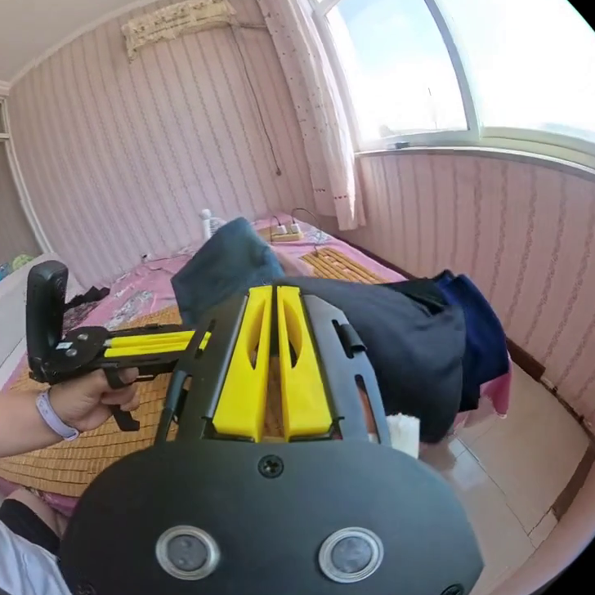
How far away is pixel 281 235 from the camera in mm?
1208

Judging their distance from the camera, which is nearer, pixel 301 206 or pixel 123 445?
pixel 123 445

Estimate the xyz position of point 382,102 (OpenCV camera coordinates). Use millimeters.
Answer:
(587, -1235, 1108)

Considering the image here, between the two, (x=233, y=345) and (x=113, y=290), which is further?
(x=113, y=290)

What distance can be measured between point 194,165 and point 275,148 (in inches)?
26.96

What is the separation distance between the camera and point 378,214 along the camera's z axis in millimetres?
1458

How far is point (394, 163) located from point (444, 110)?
431mm

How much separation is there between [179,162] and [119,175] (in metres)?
0.520

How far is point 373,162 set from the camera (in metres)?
1.278

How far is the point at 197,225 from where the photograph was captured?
1.767m

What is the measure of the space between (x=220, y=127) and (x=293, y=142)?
0.625 m

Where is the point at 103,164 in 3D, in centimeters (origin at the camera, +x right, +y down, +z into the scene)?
(-153.7, -106.6, 121.9)

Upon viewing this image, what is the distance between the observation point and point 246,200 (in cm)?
180.8

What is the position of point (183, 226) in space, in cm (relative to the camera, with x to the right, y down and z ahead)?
(-96.1, -59.9, 172.8)

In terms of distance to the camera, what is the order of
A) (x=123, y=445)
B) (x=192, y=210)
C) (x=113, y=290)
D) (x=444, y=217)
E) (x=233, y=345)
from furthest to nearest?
1. (x=192, y=210)
2. (x=113, y=290)
3. (x=444, y=217)
4. (x=123, y=445)
5. (x=233, y=345)

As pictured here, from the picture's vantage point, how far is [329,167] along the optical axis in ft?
4.667

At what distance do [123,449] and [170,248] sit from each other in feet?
5.695

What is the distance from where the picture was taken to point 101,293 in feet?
4.229

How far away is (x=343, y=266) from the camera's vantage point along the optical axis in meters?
0.930

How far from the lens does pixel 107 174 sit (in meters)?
1.273

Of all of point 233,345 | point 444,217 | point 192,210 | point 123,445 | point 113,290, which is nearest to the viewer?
point 233,345

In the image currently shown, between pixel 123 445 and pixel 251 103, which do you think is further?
pixel 251 103

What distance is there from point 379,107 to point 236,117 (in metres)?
1.092
